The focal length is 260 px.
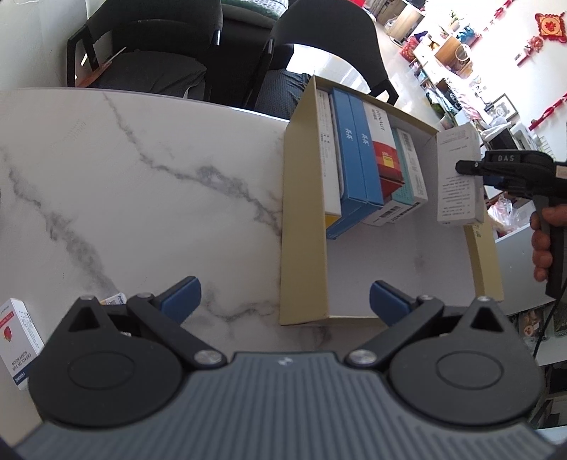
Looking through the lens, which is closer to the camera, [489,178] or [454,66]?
[489,178]

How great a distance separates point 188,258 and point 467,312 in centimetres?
27.3

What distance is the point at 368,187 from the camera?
0.267 m

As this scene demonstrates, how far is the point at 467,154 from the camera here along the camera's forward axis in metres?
0.286

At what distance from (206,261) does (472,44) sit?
3629 millimetres

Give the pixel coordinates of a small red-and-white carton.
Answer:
[18,340]

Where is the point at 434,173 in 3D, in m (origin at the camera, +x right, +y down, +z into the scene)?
(0.253, -0.078, 0.392)

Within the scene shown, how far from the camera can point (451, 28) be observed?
2069 mm

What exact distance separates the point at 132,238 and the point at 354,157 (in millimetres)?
267

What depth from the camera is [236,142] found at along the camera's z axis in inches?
14.56

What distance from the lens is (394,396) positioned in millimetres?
45

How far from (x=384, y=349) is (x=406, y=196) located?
0.311 metres

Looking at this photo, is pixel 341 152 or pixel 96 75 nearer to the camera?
pixel 341 152

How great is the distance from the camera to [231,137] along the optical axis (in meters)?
0.371

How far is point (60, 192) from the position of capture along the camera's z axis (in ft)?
0.802

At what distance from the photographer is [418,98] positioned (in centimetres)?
249.7

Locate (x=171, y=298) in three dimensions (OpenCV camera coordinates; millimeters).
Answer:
(-51, 36, 107)

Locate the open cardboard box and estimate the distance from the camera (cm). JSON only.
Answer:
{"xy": [303, 230], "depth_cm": 26.0}

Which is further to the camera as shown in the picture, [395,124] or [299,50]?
[299,50]

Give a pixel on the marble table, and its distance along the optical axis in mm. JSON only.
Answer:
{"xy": [142, 184], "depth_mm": 294}
